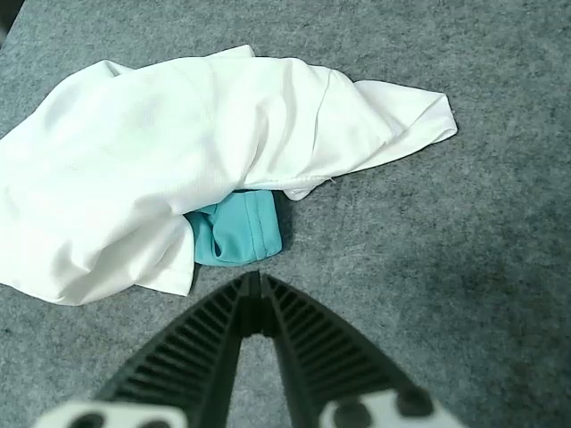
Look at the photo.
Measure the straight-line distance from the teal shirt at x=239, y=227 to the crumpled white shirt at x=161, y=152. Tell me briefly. 6.6 centimetres
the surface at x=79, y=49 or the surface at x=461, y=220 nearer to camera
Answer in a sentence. The surface at x=461, y=220 is closest.
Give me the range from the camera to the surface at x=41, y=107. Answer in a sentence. It's 27.8 centimetres away.
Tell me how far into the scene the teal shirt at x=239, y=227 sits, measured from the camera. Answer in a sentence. It's 25.2 centimetres away.
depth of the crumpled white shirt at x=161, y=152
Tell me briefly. Looks like 24.4 centimetres.
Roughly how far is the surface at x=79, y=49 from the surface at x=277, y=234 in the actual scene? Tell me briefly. 26.9 centimetres
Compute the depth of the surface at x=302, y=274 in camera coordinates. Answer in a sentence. I'd say 25.1 centimetres.
